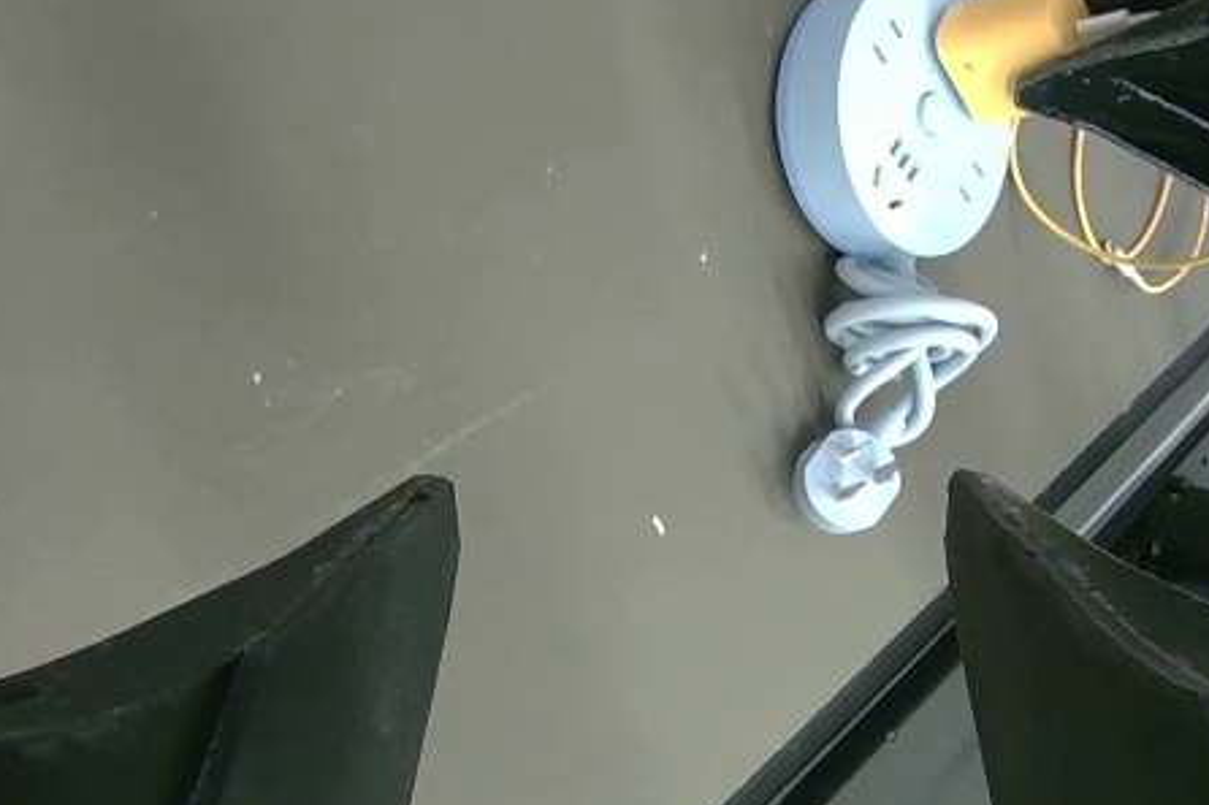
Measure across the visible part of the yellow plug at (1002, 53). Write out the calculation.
Real span ≈ 4.8 cm
Opposite edges: (952, 79), (1088, 11)
Apparent span = √((1088 - 952)² + (79 - 11)²) = 152 px
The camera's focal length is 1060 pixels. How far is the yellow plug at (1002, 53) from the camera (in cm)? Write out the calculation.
Distance = focal length · real span / apparent span = 1060 · 4.8 / 152 = 33.5 cm
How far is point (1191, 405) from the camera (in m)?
0.606
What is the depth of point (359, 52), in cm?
26.6
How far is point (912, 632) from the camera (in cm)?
46.1
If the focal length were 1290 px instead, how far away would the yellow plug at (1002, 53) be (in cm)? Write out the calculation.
Distance = focal length · real span / apparent span = 1290 · 4.8 / 152 = 40.7 cm
